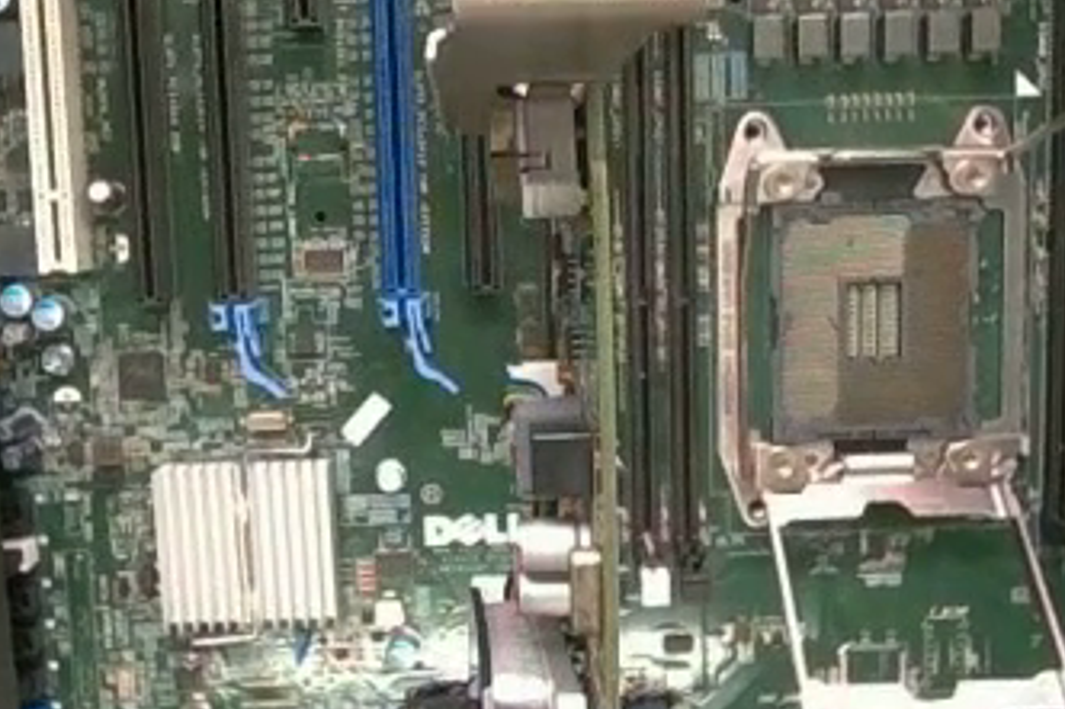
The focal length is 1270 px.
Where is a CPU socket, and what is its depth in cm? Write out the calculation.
Pixel: (867, 261)
Edges: (870, 149), (870, 505)
Size in pixels = 505 - 149 = 356 px
Real size ≈ 8.6 cm
Depth = focal length × real size / size in pixels = 1270 × 8.6 / 356 = 30.7 cm
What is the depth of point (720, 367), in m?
0.313
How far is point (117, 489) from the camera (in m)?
0.319
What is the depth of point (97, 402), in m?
0.316
